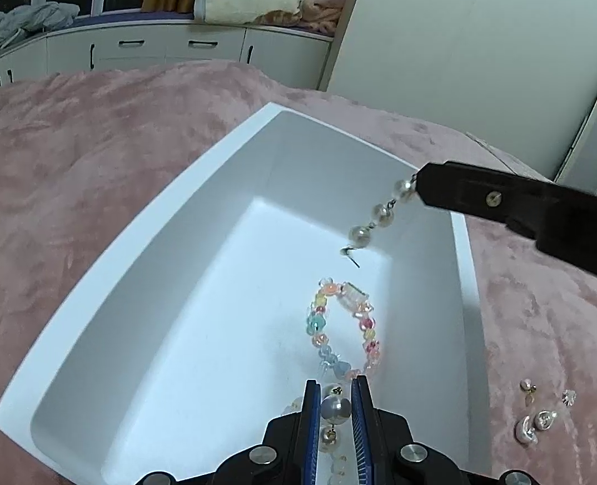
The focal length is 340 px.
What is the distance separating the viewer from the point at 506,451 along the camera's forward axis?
0.209 m

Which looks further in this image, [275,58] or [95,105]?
[275,58]

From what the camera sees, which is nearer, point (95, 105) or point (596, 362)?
point (596, 362)

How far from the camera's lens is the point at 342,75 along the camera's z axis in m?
1.131

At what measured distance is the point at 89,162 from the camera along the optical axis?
0.986 ft

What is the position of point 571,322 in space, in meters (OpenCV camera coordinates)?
(0.375, 0.094, 0.351)

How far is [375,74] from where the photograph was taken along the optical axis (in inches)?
44.38

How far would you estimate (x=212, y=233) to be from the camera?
237mm

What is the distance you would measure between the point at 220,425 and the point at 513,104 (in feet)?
5.094

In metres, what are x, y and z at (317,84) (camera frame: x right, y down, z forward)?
(0.072, -0.727, 1.447)

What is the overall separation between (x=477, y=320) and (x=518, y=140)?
152.4cm

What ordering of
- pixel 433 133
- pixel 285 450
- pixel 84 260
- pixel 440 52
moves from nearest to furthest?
pixel 285 450, pixel 84 260, pixel 433 133, pixel 440 52

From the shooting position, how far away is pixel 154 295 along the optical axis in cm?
16.4

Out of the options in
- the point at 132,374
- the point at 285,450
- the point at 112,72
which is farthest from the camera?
the point at 112,72

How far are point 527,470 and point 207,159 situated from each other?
34.8 cm

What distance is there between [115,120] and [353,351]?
38.8 centimetres

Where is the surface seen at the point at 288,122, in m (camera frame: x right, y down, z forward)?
(-0.010, -0.105, 0.284)

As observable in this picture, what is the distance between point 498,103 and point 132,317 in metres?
1.512

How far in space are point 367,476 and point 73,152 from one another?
44.0 centimetres

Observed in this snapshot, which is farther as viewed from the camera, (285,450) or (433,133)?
(433,133)

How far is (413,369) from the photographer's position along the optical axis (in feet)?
0.637

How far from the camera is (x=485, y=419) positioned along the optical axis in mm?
120

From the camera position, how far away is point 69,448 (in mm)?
95
